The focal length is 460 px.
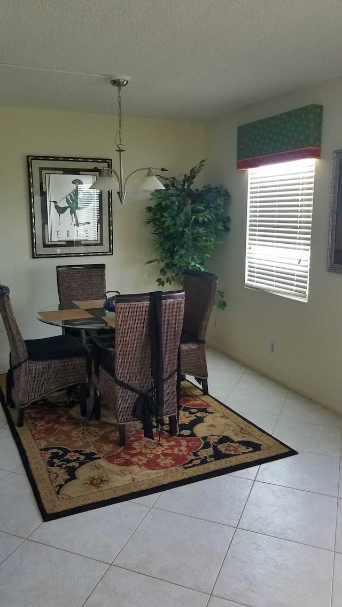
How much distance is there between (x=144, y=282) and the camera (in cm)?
495

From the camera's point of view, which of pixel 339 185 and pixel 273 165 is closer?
pixel 339 185

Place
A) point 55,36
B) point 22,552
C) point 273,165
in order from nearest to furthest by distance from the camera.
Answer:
point 22,552 → point 55,36 → point 273,165

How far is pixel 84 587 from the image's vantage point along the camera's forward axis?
1.85 metres

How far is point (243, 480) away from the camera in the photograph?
8.45 feet

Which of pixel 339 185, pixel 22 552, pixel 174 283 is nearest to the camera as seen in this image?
pixel 22 552

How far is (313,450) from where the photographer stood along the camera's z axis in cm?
290

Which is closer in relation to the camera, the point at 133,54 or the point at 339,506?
the point at 339,506

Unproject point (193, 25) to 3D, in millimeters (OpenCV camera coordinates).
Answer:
(114, -1436, 2383)

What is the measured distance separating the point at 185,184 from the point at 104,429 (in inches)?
108

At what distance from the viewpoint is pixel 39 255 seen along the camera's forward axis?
4.43m

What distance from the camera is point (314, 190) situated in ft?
11.5

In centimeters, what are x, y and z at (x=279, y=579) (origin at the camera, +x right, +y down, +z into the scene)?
(45, 114, 190)

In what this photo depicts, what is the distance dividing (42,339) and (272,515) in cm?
220

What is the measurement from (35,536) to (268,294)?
277 cm

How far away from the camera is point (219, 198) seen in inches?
175

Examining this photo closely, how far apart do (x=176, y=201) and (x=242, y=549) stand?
3.11 m

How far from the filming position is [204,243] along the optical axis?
4.38 metres

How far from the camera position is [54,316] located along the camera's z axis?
3.48 metres

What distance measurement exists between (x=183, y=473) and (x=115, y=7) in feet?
8.00

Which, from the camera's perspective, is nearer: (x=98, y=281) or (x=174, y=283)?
(x=98, y=281)

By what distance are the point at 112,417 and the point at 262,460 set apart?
115 centimetres

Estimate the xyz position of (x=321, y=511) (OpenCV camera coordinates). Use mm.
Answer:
(761, 1049, 2326)
